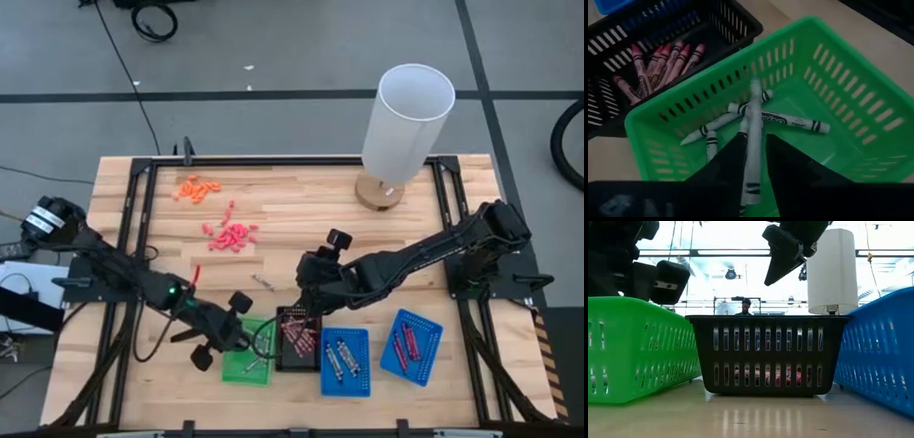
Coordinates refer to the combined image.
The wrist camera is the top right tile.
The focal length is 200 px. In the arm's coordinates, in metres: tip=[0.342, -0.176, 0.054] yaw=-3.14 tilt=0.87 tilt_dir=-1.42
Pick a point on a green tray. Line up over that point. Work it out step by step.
Green tray: at (858, 114)
Where the gripper would land: (763, 166)
Gap right in the picture ≈ 0.072 m
Gap up in the picture ≈ 0.030 m
Picture right, in the arm's axes = (cos(yaw), sin(yaw)) = (cos(-3.14), sin(-3.14)) = (-1.000, -0.002)
Picture up, in the arm's axes = (-sin(yaw), cos(yaw)) = (0.002, -1.000)
Move = gap right * picture right + gap up * picture up = 0.072 * (-1.000, -0.002) + 0.030 * (0.002, -1.000) = (-0.072, -0.030) m
Target = tip + move = (0.342, -0.176) + (-0.072, -0.030) = (0.270, -0.206) m
Length of the move = sqrt((-0.072)^2 + (-0.030)^2) = 0.078 m
Already lined up (within 0.02 m)? 0.078 >= 0.02, so no
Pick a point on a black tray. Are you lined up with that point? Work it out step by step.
Black tray: at (599, 84)
Where the gripper would land: (763, 166)
Gap right in the picture ≈ -0.152 m
Gap up in the picture ≈ 0.076 m
Picture right, in the arm's axes = (cos(yaw), sin(yaw)) = (cos(-3.14), sin(-3.14)) = (-1.000, -0.002)
Picture up, in the arm's axes = (-sin(yaw), cos(yaw)) = (0.002, -1.000)
Move = gap right * picture right + gap up * picture up = -0.152 * (-1.000, -0.002) + 0.076 * (0.002, -1.000) = (0.152, -0.076) m
Target = tip + move = (0.342, -0.176) + (0.152, -0.076) = (0.494, -0.252) m
Length of the move = sqrt(0.152^2 + (-0.076)^2) = 0.170 m
Lined up (within 0.02 m)? 0.170 >= 0.02, so no
